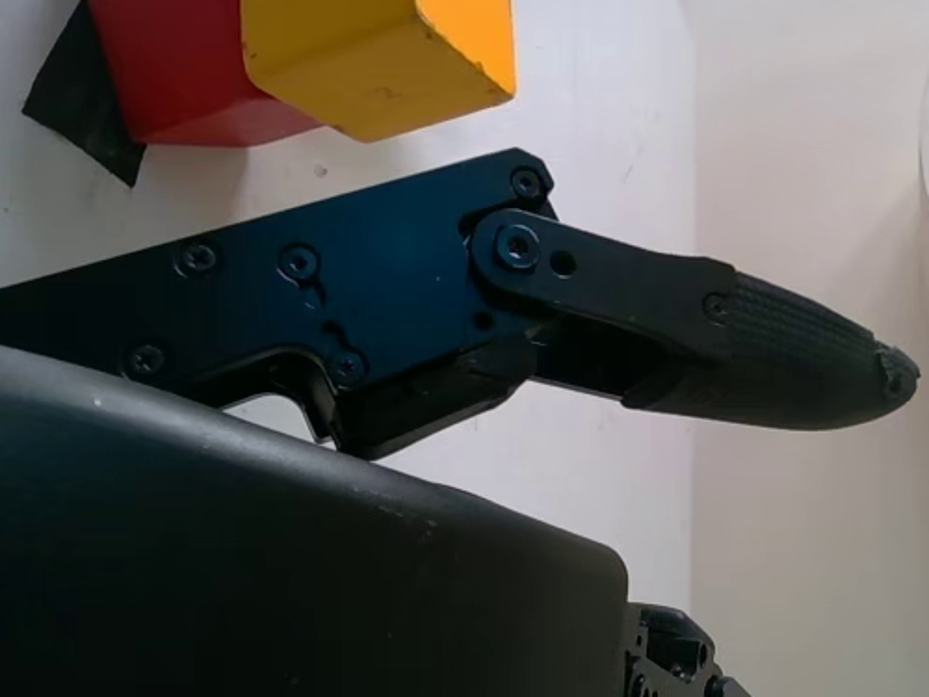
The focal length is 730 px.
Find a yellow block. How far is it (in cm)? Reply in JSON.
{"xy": [376, 26], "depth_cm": 15.2}
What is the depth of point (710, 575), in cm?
61.6
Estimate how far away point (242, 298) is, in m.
0.080
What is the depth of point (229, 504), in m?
0.058
